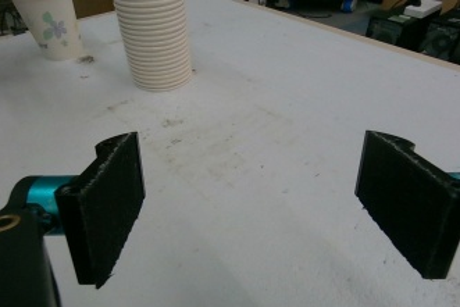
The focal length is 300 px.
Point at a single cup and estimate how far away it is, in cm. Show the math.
Position in the image: (56, 28)
Edges: (32, 33), (77, 21)
Apparent span = √((77 - 32)² + (33 - 21)²) = 47 px
Real span ≈ 5.7 cm
Depth = focal length · real span / apparent span = 300 · 5.7 / 47 = 36.4 cm
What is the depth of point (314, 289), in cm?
17.3
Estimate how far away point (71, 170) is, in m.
0.252
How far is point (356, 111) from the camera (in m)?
0.307
